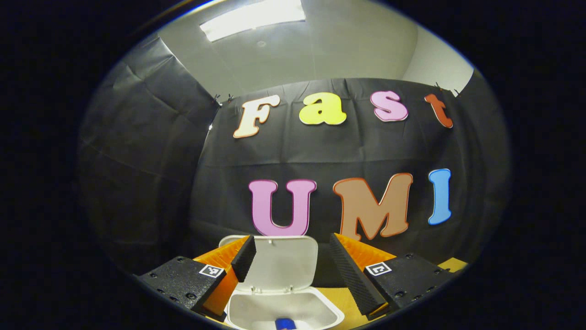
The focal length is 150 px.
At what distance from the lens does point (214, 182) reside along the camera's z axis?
69.2 cm

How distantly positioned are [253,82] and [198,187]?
181.8cm

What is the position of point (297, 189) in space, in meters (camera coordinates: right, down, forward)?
(0.017, 0.102, 0.546)

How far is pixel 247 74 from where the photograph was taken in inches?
59.82

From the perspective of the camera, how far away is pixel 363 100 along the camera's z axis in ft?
1.938

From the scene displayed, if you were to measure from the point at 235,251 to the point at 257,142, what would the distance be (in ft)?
2.051

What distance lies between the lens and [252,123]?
2.425 feet

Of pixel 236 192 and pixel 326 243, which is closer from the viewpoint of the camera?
pixel 326 243

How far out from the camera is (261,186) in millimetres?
599

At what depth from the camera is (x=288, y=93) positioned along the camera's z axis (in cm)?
76.0

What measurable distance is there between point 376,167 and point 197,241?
103.7cm

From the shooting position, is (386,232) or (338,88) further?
(338,88)

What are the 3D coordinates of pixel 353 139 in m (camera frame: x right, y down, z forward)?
(0.245, -0.125, 0.549)

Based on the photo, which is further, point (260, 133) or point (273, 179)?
point (260, 133)

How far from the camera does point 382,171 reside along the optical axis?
46.7 cm

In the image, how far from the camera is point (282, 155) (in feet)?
2.021

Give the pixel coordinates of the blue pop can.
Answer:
[284,323]

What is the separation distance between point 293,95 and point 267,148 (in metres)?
0.395
